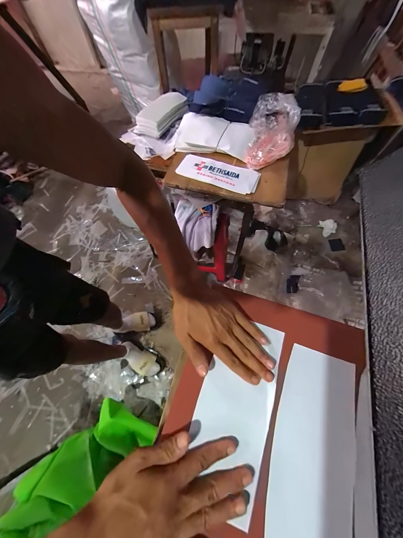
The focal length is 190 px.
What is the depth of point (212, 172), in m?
0.649
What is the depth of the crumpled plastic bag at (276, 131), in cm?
64.1
